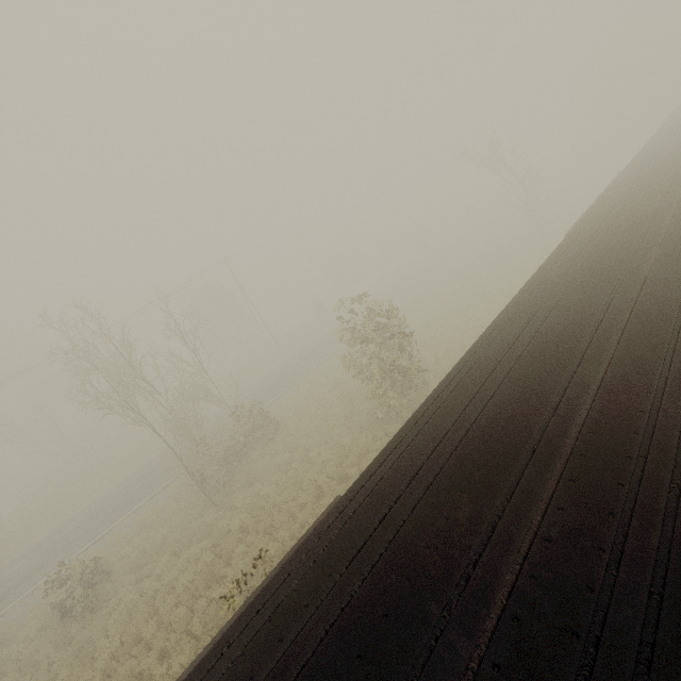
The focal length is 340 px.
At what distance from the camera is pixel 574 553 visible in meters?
2.66

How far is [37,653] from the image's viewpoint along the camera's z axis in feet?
42.4

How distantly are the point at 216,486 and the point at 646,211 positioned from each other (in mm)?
19421

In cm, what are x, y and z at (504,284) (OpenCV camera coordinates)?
(1153, -392, 2388)

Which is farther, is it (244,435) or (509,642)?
(244,435)

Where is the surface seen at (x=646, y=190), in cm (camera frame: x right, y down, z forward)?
(849, -415, 945)

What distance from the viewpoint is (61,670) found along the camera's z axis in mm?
11531

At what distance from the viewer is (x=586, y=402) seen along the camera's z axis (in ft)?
12.6

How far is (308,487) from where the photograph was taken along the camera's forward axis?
14.1 meters

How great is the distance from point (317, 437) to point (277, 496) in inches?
133

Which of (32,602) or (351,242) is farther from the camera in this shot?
(351,242)

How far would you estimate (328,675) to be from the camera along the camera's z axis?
2635mm

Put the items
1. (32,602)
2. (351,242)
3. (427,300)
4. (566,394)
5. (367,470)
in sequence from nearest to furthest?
1. (566,394)
2. (367,470)
3. (32,602)
4. (427,300)
5. (351,242)

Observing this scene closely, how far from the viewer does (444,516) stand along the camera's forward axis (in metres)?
3.38

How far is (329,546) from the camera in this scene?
3.92 m

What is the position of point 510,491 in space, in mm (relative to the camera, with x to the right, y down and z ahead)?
(1631, 1447, 3271)

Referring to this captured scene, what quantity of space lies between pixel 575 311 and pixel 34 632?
22.6 m

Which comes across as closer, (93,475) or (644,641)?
(644,641)

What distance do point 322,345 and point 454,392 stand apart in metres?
27.0

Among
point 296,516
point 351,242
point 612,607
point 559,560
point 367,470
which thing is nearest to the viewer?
point 612,607
